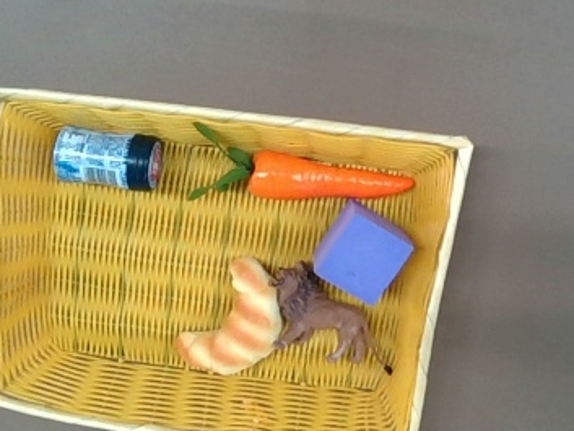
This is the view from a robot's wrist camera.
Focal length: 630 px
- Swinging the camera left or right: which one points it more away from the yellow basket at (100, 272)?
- Right.
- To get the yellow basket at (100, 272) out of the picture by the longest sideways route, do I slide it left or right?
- Right.
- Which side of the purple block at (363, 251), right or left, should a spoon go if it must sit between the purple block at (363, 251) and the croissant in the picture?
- Left.
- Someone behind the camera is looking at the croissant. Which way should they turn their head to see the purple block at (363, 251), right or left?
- Right.
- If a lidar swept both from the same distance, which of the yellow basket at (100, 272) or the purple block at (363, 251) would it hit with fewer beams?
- The purple block.
